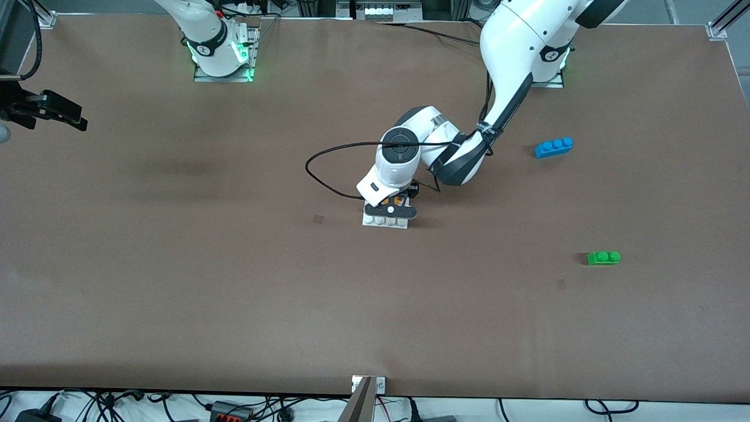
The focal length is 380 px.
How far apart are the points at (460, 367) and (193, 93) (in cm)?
116.8
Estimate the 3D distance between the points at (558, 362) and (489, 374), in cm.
18.3
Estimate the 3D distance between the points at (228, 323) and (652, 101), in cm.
146.0
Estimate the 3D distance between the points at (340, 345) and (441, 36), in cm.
105.4
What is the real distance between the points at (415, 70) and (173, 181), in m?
0.839
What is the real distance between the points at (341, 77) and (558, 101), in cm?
71.0
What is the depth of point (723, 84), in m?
1.261
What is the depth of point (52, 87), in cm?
125.8
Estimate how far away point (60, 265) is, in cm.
106.7
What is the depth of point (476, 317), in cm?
102.2
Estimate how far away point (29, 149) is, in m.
1.189
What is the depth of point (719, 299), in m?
1.032
